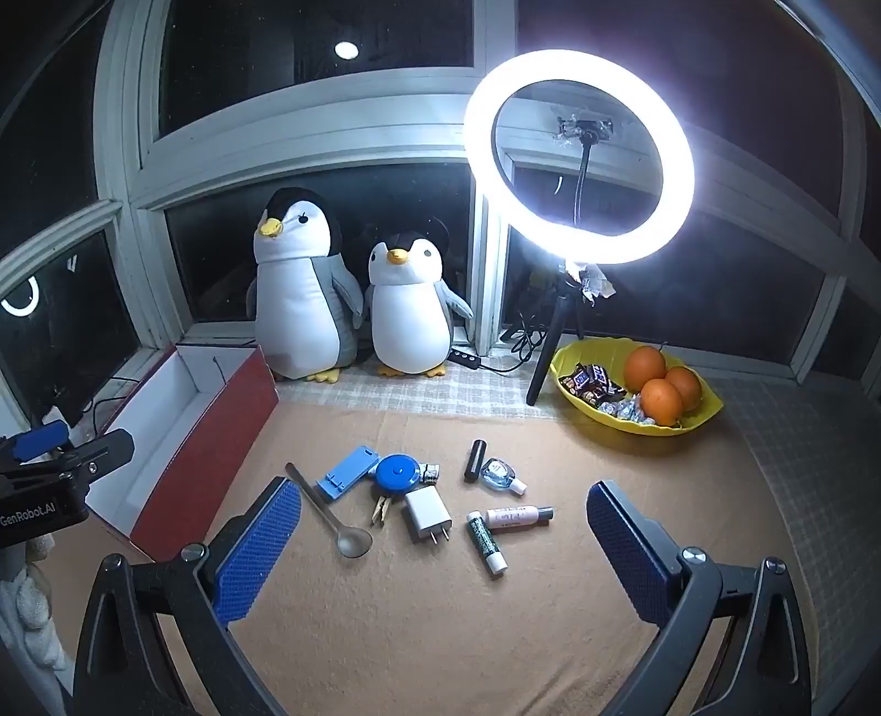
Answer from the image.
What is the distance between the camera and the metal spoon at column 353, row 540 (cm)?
31.3

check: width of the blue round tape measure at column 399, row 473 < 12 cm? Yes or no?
yes

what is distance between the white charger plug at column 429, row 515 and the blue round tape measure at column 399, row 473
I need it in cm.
6.2

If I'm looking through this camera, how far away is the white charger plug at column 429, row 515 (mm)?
323

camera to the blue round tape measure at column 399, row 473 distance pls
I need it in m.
0.363

